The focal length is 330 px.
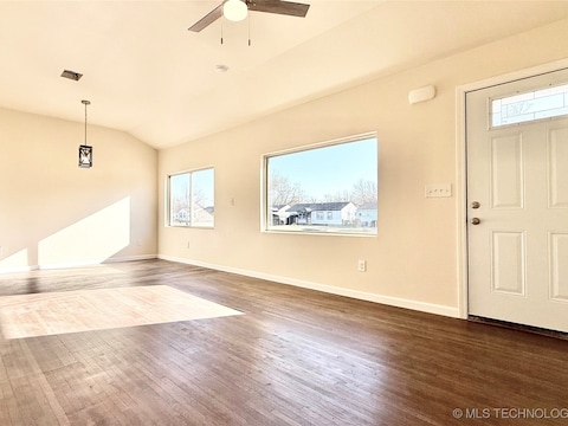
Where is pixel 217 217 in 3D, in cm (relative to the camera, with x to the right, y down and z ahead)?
(-127, 8, 613)

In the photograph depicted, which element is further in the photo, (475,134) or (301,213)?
(301,213)

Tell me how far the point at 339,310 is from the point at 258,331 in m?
1.06

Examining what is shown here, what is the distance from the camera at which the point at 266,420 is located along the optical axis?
5.26 ft

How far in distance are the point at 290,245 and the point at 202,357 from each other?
107 inches

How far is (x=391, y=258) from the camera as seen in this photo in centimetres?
380

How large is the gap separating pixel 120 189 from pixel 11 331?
15.8 ft

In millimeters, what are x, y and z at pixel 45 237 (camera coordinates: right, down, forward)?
(-4551, 463, 5961)

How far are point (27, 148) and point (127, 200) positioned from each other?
207cm

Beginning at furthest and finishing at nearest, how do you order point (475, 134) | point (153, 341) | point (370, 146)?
point (370, 146), point (475, 134), point (153, 341)

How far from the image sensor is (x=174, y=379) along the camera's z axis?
1978mm

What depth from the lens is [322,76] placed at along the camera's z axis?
4.05 metres

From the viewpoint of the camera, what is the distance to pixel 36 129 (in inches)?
231

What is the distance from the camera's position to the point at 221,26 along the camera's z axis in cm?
335

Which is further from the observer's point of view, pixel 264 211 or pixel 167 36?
pixel 264 211

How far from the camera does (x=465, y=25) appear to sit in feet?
9.96

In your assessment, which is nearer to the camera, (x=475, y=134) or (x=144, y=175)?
(x=475, y=134)

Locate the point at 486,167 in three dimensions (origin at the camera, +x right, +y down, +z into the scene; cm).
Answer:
(184, -42, 322)

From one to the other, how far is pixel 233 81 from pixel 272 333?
341 cm

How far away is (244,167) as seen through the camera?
5598mm

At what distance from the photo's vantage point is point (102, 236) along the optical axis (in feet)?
22.0

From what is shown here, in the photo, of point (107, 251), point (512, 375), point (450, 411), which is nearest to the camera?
point (450, 411)

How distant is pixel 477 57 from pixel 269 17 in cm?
198
